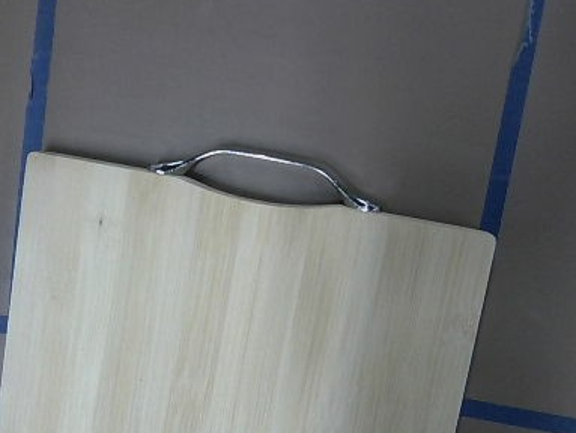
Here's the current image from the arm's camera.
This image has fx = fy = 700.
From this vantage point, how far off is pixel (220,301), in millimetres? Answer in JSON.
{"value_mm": 361}
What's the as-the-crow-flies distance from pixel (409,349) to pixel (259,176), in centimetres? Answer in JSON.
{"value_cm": 11.8}
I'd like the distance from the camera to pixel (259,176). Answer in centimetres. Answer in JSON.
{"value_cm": 36.2}
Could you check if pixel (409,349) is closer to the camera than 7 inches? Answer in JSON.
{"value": false}
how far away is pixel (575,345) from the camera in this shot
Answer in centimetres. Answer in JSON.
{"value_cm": 35.1}
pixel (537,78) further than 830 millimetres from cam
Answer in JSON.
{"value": false}
